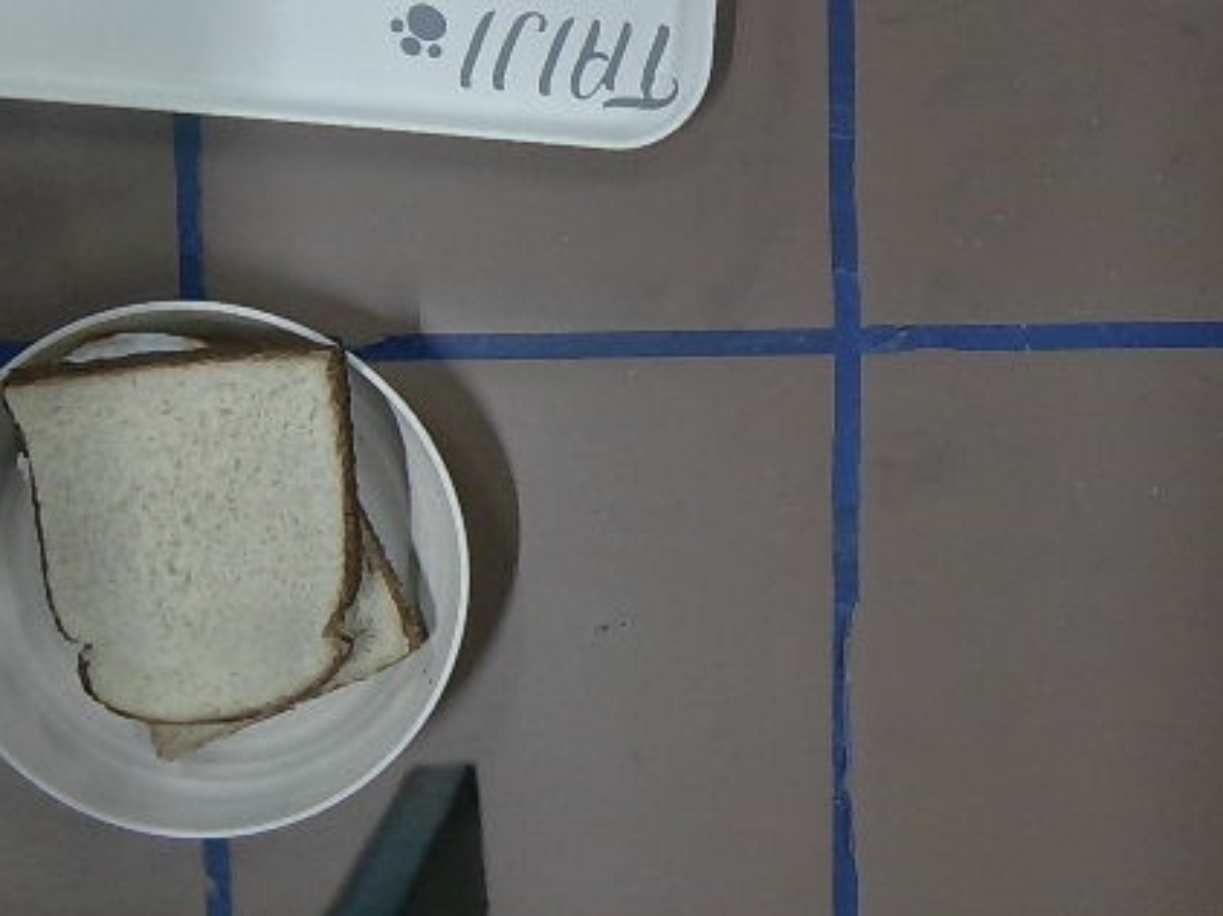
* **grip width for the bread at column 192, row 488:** 10.7 cm.
